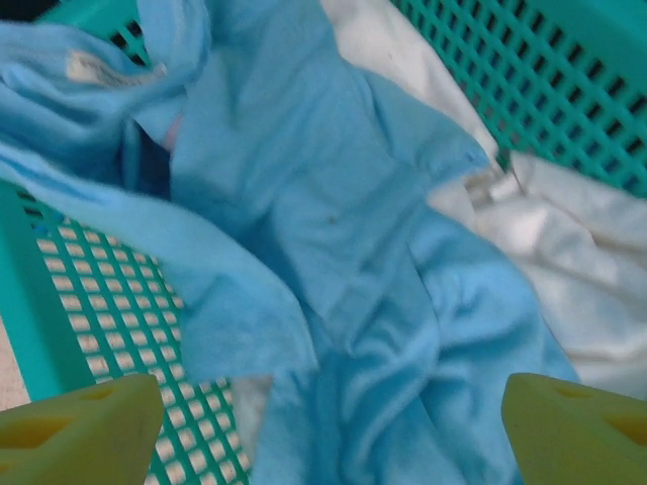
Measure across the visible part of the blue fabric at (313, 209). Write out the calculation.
Real span ≈ 17.2 cm
Endpoints: (181, 319), (433, 111)
Span in the image = sqrt((433 - 181)^2 + (319 - 111)^2) = 327 px
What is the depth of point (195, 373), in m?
0.183
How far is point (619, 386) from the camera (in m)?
0.162
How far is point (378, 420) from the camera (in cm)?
15.9
